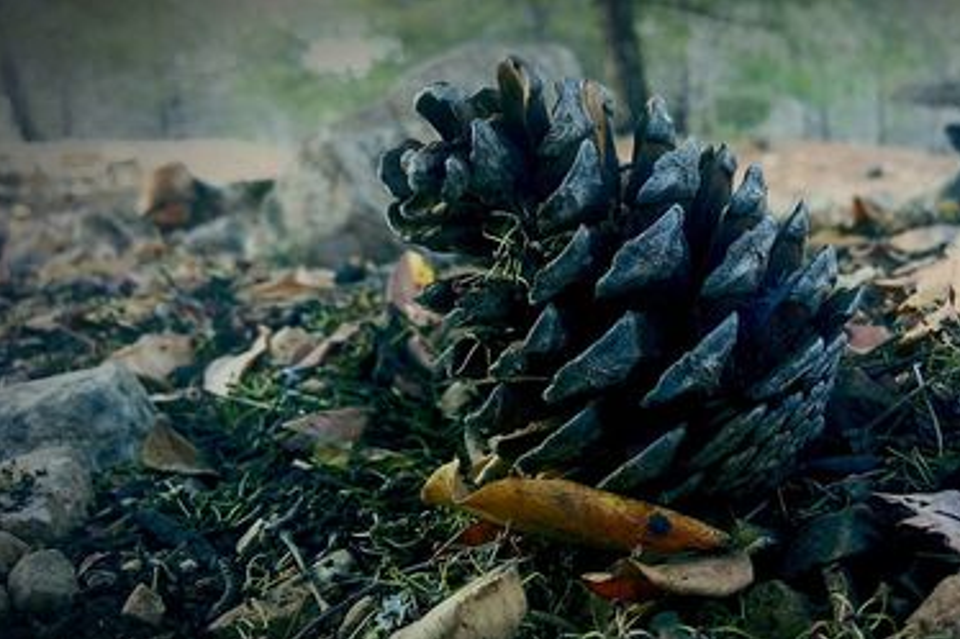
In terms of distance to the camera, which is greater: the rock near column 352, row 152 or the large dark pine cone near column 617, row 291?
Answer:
rock
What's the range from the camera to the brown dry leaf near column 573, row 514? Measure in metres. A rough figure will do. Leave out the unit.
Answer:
0.21
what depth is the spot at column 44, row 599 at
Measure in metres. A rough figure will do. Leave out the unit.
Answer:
0.22
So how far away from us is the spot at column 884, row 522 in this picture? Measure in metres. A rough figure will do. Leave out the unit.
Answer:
0.21
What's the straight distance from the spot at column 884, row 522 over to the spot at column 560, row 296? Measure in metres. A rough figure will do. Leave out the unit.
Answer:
0.07
